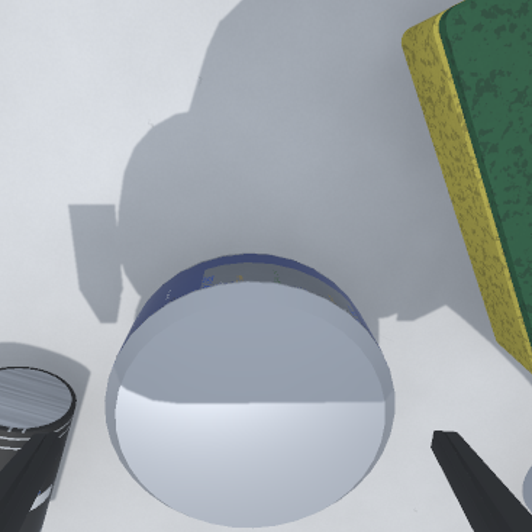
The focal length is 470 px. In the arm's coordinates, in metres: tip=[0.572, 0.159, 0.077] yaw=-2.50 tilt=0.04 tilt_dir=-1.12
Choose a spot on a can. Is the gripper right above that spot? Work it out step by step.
Can: at (250, 393)
Going straight down, the gripper lands at: (246, 406)
Error right in the image ≈ 0.001 m
Error up in the image ≈ 0.004 m
Image right, in the arm's axes = (cos(yaw), sin(yaw)) = (cos(-2.50), sin(-2.50)) = (-0.801, -0.598)
Image up, in the arm's axes = (-sin(yaw), cos(yaw)) = (0.598, -0.801)
Move = error right * image right + error up * image up = 0.001 * (-0.801, -0.598) + 0.004 * (0.598, -0.801) = (0.002, -0.004) m
Target = tip + move = (0.572, 0.159) + (0.002, -0.004) = (0.574, 0.155) m
Length of the move = sqrt(0.002^2 + (-0.004)^2) = 0.004 m
Lined up (within 0.02 m)? 0.004 < 0.02, so yes
